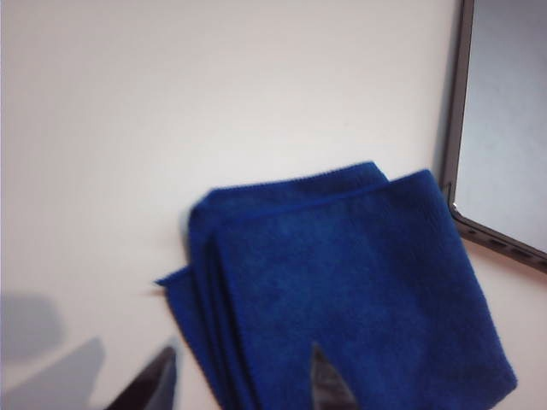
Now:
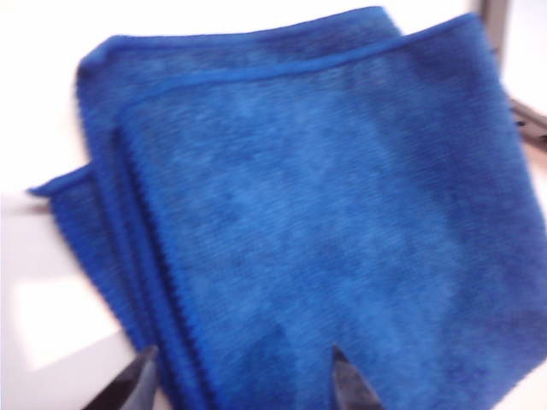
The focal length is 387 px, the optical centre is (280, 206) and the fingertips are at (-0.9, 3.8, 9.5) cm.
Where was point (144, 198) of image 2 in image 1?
[225, 286]
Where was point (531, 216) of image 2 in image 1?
[474, 298]
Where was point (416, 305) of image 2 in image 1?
[397, 360]
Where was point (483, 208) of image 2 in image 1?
[441, 293]
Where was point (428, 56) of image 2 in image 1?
[399, 194]
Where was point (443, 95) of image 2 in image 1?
[410, 217]
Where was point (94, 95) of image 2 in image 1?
[198, 223]
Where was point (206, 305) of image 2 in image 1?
[259, 354]
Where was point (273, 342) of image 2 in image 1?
[301, 381]
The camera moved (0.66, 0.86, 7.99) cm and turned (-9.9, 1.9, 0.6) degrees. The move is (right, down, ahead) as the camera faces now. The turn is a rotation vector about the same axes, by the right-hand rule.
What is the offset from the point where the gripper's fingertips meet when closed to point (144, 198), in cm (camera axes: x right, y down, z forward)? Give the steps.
Match in image 1: (225, 286)
Lens distortion: small
With the camera's turn undone = (225, 286) rotated by (9.9, -1.9, -0.6) degrees = (214, 219)
Disparity in x = 214 − 144 = 70 px
Pixels from centre = 214 − 280 = -66 px
Depth = (focal length × move right − pixels from centre × move ahead) ÷ disparity = (387 × 0.66 − (-66) × 7.99) ÷ 70 = (255.42 − (-527.34)) ÷ 70 = 782.76 ÷ 70 = 11.2 cm
Right of the camera = (x − centre x) × depth ÷ focal length = (144 − 280) × 11.2 ÷ 387 = -3.9 cm
Down from the camera = (y − centre y) × depth ÷ focal length = (198 − 206) × 11.2 ÷ 387 = -0.2 cm
From the fingertips = (right, down, depth) − fingertips = (-3.9, -0.2, 11.2) − (-0.9, 3.8, 9.5) = (-3.0, -4.0, 1.7) cm
Between the fingers? no
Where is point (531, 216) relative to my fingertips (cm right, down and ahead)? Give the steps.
Match in image 1: (474, 298)
Lens distortion: small
With the camera's turn undone = (474, 298) rotated by (9.9, -1.9, -0.6) degrees = (454, 227)
Disparity in x = 454 − 531 = -77 px
Pixels from centre = 454 − 280 = 174 px
Depth = (focal length × move right − pixels from centre × move ahead) ÷ disparity = (387 × 0.66 − 174 × 7.99) ÷ (-77) = (255.42 − 1390.26) ÷ (-77) = -1134.84 ÷ (-77) = 14.7 cm
Right of the camera = (x − centre x) × depth ÷ focal length = (531 − 280) × 14.7 ÷ 387 = 9.5 cm
Down from the camera = (y − centre y) × depth ÷ focal length = (216 − 206) × 14.7 ÷ 387 = 0.4 cm
From the fingertips = (right, down, depth) − fingertips = (9.5, 0.4, 14.7) − (-0.9, 3.8, 9.5) = (10.4, -3.4, 5.2) cm
Between the fingers? no
